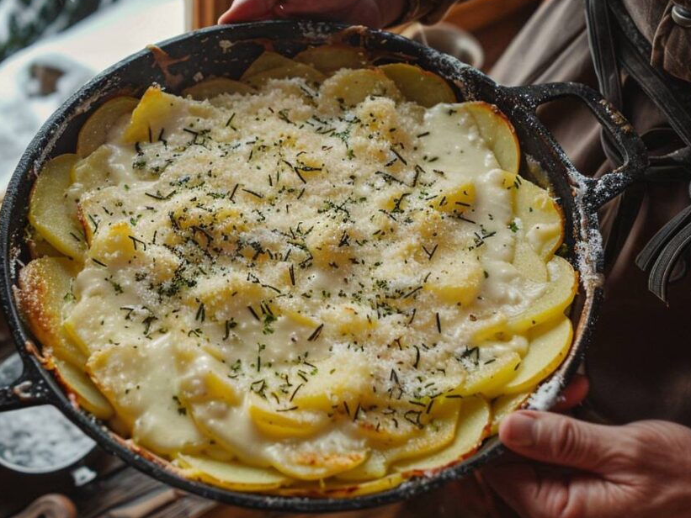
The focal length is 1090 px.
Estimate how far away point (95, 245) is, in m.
0.59
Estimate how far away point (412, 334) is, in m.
0.59
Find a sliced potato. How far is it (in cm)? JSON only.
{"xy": [232, 474], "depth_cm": 53.2}
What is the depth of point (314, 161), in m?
0.64
